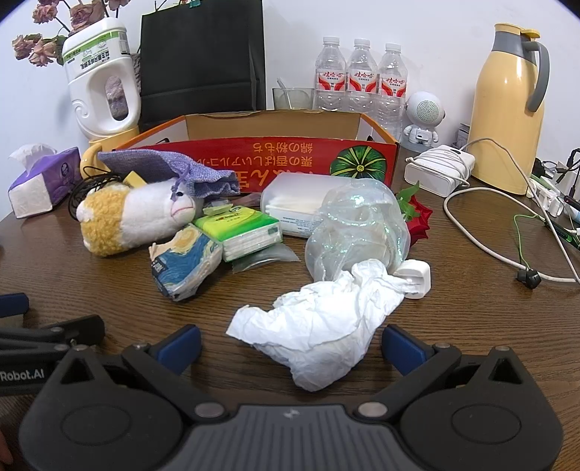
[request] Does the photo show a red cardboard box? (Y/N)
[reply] Y
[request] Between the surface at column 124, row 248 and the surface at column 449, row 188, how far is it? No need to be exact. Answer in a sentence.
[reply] The distance from the surface at column 449, row 188 to the surface at column 124, row 248 is 37 centimeters.
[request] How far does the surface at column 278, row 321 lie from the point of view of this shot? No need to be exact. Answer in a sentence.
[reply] The surface at column 278, row 321 is at a depth of 13 centimeters.
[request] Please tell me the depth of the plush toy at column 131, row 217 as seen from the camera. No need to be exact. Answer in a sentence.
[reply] The depth of the plush toy at column 131, row 217 is 20 centimeters.
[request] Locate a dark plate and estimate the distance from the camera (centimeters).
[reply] I can't spot any dark plate.
